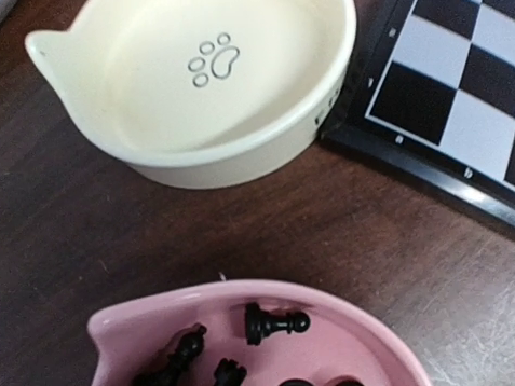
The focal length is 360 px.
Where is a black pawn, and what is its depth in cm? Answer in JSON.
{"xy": [261, 324], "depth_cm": 12.9}
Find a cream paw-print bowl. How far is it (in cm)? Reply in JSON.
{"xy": [202, 79], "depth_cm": 15.0}
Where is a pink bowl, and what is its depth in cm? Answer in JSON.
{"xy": [346, 343], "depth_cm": 13.6}
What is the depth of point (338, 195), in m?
0.152
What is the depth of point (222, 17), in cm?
15.3
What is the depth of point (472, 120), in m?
0.136
